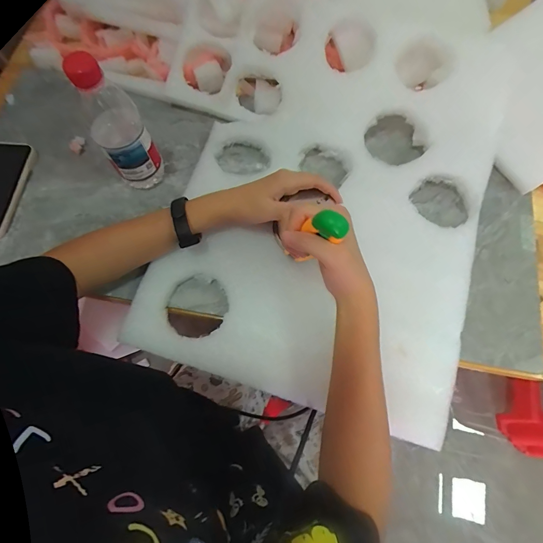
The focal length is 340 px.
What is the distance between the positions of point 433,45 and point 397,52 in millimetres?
53

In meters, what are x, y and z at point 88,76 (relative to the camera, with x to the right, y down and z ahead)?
(-0.183, -0.195, 0.344)

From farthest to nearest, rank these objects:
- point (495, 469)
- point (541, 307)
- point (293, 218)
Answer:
point (495, 469), point (541, 307), point (293, 218)

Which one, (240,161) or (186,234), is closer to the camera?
(186,234)

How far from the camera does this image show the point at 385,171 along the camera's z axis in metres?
0.46

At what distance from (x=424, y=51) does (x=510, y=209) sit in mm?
251

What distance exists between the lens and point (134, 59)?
0.57 meters

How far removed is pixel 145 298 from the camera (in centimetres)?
41.3

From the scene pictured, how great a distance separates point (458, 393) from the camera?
103.9cm

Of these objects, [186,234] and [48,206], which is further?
[48,206]

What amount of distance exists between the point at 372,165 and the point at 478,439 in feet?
3.16

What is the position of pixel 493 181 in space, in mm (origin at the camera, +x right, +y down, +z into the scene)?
(305, -125, 474)

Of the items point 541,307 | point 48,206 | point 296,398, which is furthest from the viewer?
point 48,206

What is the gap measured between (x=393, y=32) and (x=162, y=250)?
1.504 feet

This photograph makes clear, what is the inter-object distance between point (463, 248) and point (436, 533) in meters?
0.92

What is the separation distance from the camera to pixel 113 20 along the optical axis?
533mm

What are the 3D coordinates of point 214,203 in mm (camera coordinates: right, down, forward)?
(-68, -81, 409)

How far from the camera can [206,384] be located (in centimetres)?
57.4

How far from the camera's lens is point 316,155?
496 millimetres

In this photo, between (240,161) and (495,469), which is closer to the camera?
(240,161)

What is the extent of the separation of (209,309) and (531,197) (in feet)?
1.50

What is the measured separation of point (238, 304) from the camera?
411mm

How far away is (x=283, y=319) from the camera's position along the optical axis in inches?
15.67
